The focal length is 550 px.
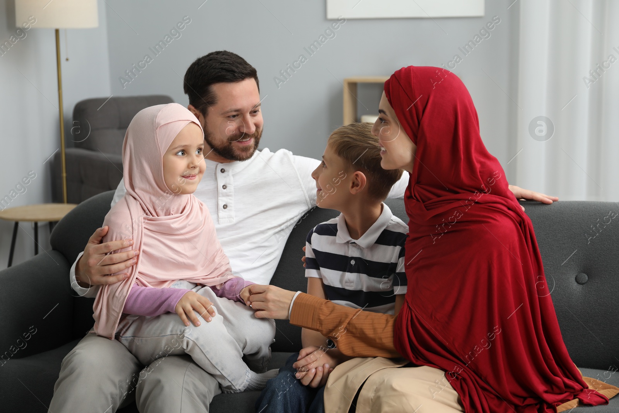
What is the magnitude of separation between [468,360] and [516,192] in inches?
23.3

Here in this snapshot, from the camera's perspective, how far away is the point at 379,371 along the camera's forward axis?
3.89 feet

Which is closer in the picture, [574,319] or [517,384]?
[517,384]

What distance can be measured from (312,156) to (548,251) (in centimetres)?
273

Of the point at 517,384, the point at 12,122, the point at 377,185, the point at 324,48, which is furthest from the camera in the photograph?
the point at 324,48

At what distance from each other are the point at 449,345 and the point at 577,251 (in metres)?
0.57

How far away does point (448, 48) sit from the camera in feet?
12.2

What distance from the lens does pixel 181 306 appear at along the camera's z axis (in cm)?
123

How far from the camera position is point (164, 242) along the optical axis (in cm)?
135

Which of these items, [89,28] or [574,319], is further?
[89,28]

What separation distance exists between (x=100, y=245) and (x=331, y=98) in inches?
116

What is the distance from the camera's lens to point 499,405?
1159 mm

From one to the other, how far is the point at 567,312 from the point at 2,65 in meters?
3.11

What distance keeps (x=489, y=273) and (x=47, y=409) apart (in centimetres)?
118

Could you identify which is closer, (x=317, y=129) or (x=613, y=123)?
(x=613, y=123)

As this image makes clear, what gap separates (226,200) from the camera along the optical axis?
5.47 ft

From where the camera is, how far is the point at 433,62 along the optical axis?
12.4ft

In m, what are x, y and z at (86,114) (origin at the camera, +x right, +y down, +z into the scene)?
(-1.43, -0.59, 3.51)

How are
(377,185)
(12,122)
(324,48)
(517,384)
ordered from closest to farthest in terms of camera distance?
(517,384)
(377,185)
(12,122)
(324,48)

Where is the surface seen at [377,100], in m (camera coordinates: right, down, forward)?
(0.49, -0.76, 3.92)

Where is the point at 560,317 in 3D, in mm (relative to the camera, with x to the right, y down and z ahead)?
(677, 299, 1478)

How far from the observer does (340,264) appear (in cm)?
142

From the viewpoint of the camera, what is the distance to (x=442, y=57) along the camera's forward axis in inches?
147
